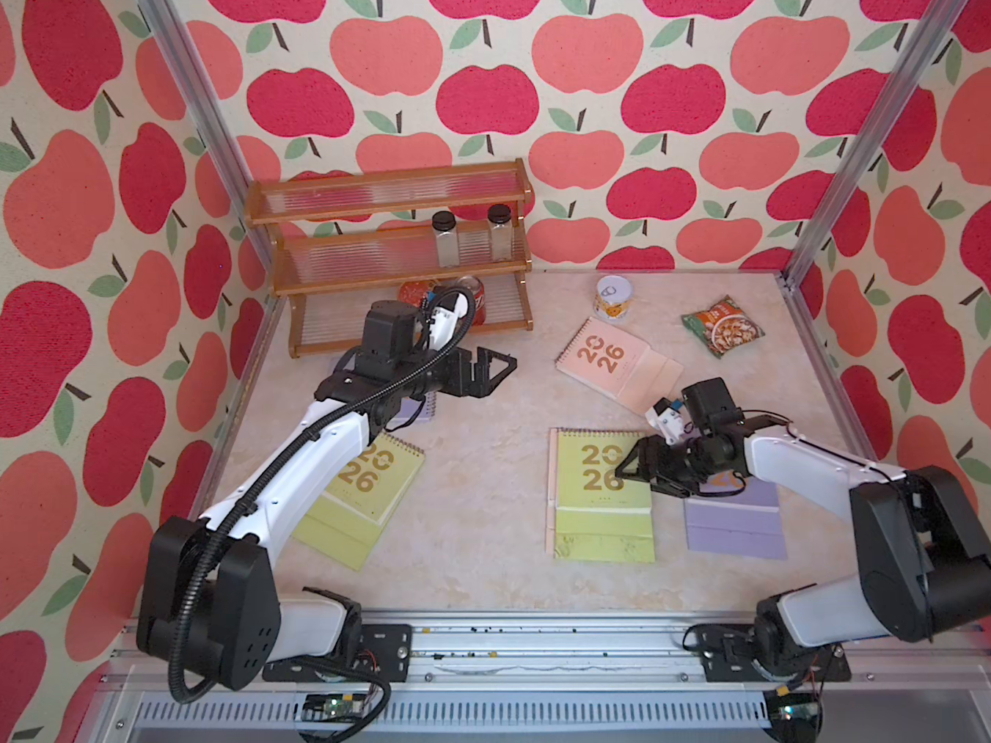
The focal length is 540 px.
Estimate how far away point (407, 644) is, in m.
0.76
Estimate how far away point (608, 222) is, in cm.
117.0
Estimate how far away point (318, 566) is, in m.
0.83
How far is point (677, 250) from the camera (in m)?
1.23
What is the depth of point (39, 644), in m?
0.64
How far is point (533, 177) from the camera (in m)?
1.09
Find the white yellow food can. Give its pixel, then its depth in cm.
(613, 293), 111.3 cm
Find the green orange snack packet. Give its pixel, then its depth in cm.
(723, 327), 109.3 cm
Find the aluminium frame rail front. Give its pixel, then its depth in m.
(470, 658), 0.765 m
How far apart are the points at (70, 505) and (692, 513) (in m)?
0.89
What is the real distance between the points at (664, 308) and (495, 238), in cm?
42.2
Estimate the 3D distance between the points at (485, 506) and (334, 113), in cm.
74.5
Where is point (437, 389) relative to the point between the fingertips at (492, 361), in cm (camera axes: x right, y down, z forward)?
-7.1, 3.1, -8.9
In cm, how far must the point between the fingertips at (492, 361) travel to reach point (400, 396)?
20.2
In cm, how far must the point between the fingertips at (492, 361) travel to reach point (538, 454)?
23.6
